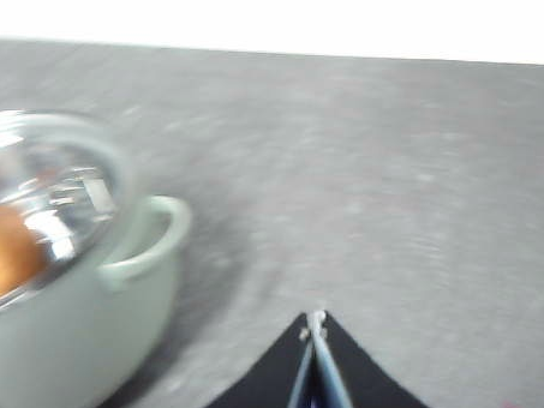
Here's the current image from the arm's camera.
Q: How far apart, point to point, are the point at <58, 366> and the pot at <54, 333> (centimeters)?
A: ~2.5 cm
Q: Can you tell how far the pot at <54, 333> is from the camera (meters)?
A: ~0.331 m
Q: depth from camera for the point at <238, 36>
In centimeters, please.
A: ~85.9 cm
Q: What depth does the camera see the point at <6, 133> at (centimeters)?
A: ~44.6 cm
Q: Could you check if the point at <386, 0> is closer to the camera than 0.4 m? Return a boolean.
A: false
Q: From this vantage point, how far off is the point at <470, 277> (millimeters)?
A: ~445 mm
